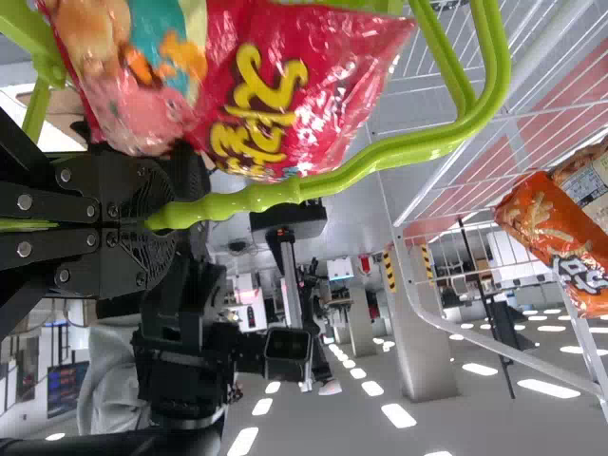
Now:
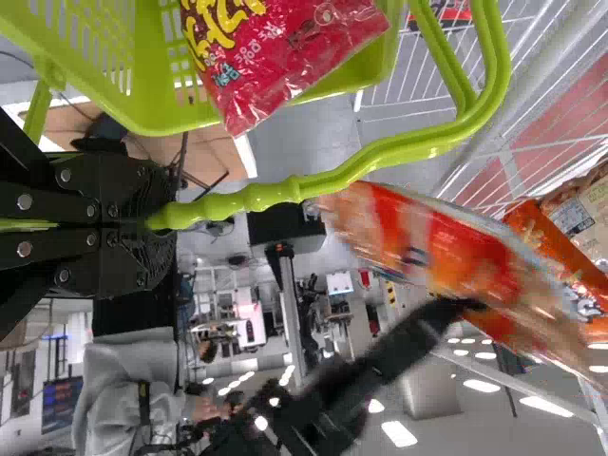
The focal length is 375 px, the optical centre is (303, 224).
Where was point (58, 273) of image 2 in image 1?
on the gripper
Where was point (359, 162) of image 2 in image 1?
moved
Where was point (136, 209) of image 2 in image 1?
on the gripper
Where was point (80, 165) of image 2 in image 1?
on the gripper
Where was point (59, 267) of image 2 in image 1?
on the gripper
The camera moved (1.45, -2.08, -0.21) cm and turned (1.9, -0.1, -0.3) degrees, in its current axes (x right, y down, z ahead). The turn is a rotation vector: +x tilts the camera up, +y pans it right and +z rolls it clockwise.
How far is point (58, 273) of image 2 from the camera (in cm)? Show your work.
In image 1: it moves with the camera, so can't triangulate
Depth by eye ≈ 12.9 cm
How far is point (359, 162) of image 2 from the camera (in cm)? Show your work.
In image 1: it moved, so can't triangulate
Depth by eye ≈ 19.7 cm
